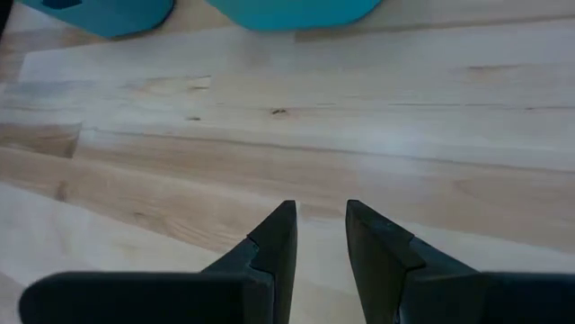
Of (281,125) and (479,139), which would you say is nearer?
(479,139)

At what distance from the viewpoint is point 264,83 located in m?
0.21

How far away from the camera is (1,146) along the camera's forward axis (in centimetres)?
37.6

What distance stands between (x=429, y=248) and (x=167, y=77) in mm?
259

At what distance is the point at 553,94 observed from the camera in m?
0.14

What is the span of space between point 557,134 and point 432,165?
5.4 centimetres

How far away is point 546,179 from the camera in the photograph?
0.13 metres

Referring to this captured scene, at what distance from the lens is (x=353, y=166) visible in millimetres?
172

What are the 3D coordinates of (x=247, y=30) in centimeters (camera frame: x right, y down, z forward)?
(-3.4, -10.7, 23.1)

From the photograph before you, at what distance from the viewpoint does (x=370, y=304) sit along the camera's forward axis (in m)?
0.08

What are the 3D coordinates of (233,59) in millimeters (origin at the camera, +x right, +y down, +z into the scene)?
(-46, -83, 231)

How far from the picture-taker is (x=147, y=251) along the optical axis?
0.23m

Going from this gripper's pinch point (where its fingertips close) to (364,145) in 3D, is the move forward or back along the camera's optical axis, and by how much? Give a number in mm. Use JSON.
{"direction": "forward", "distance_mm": 62}

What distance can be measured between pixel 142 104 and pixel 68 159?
112mm

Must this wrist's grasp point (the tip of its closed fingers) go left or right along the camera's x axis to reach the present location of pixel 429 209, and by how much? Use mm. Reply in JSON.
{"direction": "right", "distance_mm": 60}

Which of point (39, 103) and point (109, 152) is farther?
point (39, 103)

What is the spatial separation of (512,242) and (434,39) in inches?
4.49

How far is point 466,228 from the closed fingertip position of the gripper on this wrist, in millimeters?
82

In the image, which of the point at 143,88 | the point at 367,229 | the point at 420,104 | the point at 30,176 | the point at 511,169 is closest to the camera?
the point at 367,229

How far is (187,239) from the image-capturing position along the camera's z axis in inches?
8.40

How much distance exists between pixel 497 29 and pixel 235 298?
187 millimetres

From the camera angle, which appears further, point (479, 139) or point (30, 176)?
point (30, 176)

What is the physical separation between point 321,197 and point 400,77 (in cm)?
8.4

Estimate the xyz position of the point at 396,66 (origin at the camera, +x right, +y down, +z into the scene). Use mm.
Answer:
(63, -59, 173)

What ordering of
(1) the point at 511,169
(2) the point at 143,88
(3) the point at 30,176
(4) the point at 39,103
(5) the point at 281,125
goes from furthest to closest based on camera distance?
(4) the point at 39,103, (3) the point at 30,176, (2) the point at 143,88, (5) the point at 281,125, (1) the point at 511,169

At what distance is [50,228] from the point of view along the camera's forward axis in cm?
29.1

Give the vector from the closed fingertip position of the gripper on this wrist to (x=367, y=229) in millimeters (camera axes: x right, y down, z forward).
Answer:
(10, -1, -28)
